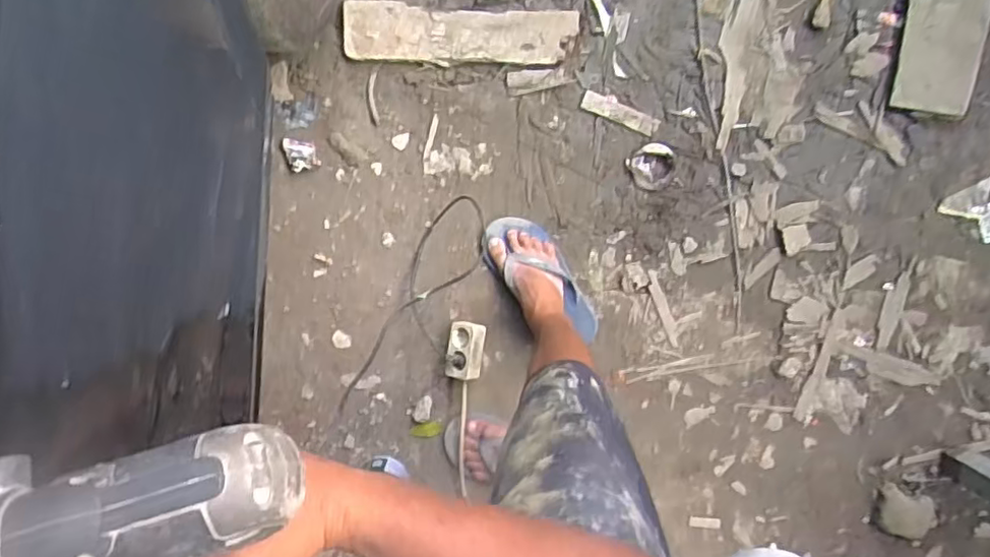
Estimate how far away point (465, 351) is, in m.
1.209
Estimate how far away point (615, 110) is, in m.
1.233
